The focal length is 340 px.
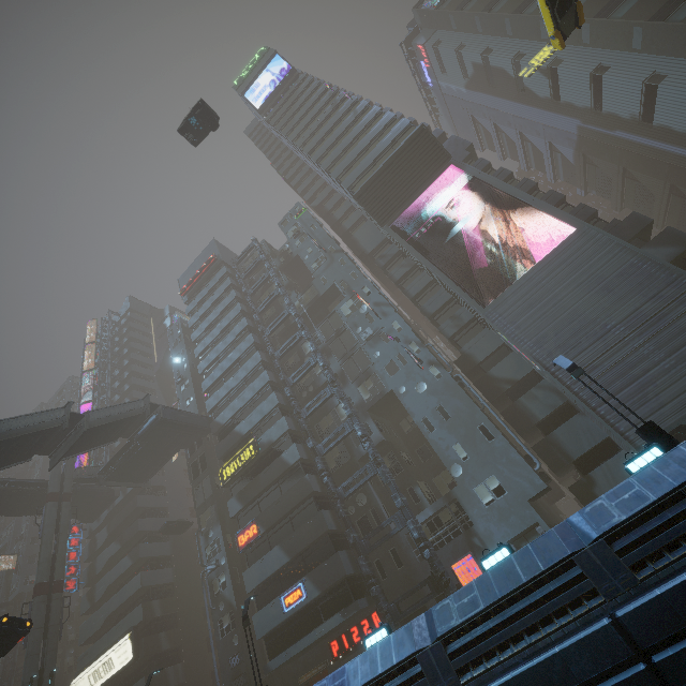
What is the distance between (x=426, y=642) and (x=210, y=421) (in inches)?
1253

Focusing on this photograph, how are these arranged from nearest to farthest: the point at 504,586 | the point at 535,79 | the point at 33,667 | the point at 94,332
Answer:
the point at 504,586
the point at 33,667
the point at 535,79
the point at 94,332

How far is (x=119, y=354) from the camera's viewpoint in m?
62.0

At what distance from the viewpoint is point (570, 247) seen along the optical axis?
23891 mm

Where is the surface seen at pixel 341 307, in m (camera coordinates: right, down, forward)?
(-0.17, -3.84, 36.66)

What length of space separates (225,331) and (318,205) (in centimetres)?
2240

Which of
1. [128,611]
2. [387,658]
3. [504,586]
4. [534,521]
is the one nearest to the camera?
[504,586]

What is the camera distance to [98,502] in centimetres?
4269

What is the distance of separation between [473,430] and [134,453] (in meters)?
33.7

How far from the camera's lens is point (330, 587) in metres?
23.3

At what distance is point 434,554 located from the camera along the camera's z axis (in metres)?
21.5

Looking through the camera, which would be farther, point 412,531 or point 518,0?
point 518,0

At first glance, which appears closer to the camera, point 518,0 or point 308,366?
point 308,366

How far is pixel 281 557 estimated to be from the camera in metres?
26.0

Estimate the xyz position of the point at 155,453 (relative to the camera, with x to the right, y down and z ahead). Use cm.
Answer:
(-2033, 1206, 3728)

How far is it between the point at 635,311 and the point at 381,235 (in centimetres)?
2525

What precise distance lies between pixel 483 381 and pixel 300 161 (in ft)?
157

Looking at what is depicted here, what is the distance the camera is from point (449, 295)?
103 ft

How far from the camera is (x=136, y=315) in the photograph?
6881 centimetres

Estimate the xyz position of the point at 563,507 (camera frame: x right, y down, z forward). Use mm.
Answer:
(34016, 25408, 52969)

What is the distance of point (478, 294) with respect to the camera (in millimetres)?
47969

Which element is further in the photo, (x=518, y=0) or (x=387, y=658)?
(x=518, y=0)

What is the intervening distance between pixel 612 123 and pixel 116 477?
6954 cm
